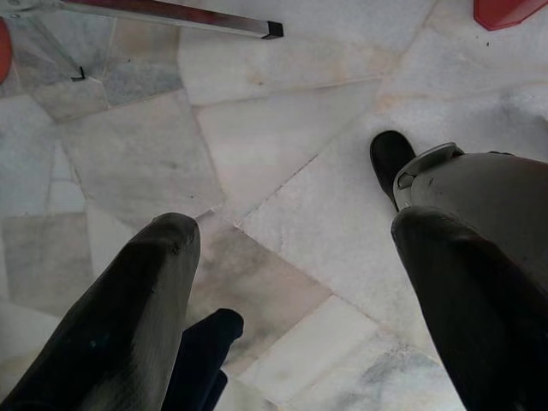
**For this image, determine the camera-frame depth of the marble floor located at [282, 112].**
609 mm

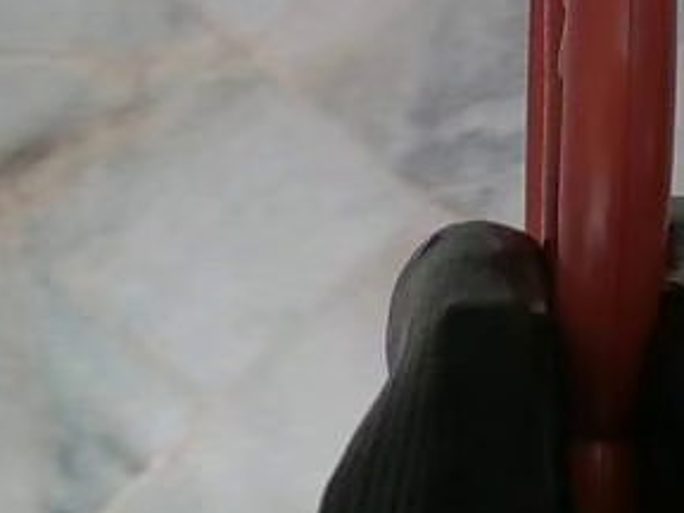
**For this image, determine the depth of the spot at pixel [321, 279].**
676 mm

